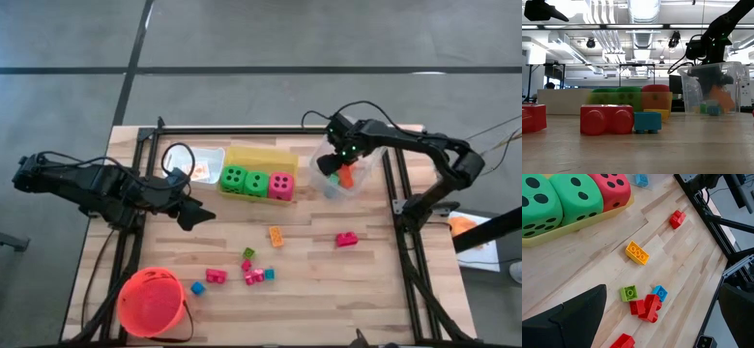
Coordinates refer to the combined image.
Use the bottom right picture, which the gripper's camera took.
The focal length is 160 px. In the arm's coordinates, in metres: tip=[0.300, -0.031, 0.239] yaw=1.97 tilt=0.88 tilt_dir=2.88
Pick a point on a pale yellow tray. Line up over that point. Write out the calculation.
Pale yellow tray: pixel (564, 229)
Spot straight below the gripper: (575, 303)
Error right in the picture: about -0.046 m
Error up in the picture: about 0.133 m
Picture right, in the arm's axes = (cos(yaw), sin(yaw)) = (cos(1.97), sin(1.97)) = (-0.389, 0.921)
Picture up, in the arm's axes = (-sin(yaw), cos(yaw)) = (-0.921, -0.389)
Move = error right * picture right + error up * picture up = -0.046 * (-0.389, 0.921) + 0.133 * (-0.921, -0.389) = (-0.105, -0.094) m
New position = tip + move = (0.300, -0.031) + (-0.105, -0.094) = (0.195, -0.125) m
Length of the move = sqrt((-0.105)^2 + (-0.094)^2) = 0.141 m
Lined up before moving (within 0.02 m)? 0.141 >= 0.02, so no
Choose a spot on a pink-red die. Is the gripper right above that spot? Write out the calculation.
Pink-red die: pixel (610, 188)
Spot straight below the gripper: (575, 303)
Error right in the picture: about 0.015 m
Error up in the picture: about 0.219 m
Picture right, in the arm's axes = (cos(yaw), sin(yaw)) = (cos(1.97), sin(1.97)) = (-0.389, 0.921)
Picture up, in the arm's axes = (-sin(yaw), cos(yaw)) = (-0.921, -0.389)
Move = error right * picture right + error up * picture up = 0.015 * (-0.389, 0.921) + 0.219 * (-0.921, -0.389) = (-0.208, -0.071) m
New position = tip + move = (0.300, -0.031) + (-0.208, -0.071) = (0.092, -0.102) m
Length of the move = sqrt((-0.208)^2 + (-0.071)^2) = 0.220 m
Lined up (within 0.02 m)? 0.220 >= 0.02, so no
